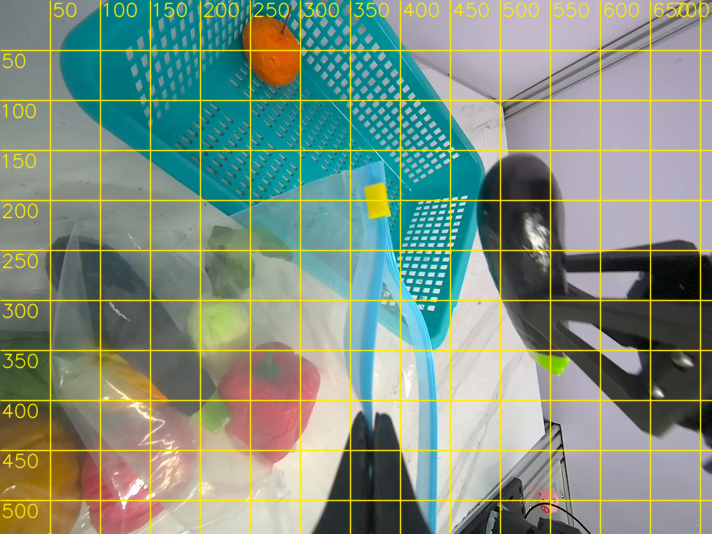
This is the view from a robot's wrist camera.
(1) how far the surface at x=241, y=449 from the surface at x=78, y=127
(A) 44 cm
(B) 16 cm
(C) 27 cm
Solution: (C)
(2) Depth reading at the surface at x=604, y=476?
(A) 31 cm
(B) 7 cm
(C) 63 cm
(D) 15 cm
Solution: (C)
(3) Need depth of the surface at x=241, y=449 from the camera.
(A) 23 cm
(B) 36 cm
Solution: (A)
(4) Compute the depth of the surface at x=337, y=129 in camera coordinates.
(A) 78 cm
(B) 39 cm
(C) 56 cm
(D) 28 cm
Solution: (B)
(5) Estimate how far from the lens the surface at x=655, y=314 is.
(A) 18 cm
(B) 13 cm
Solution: (B)
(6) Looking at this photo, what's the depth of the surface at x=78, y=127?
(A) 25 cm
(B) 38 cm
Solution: (A)
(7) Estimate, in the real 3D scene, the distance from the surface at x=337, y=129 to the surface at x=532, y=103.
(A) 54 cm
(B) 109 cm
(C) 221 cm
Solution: (A)
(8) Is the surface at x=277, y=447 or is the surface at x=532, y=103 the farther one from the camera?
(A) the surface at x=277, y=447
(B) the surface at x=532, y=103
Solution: (B)
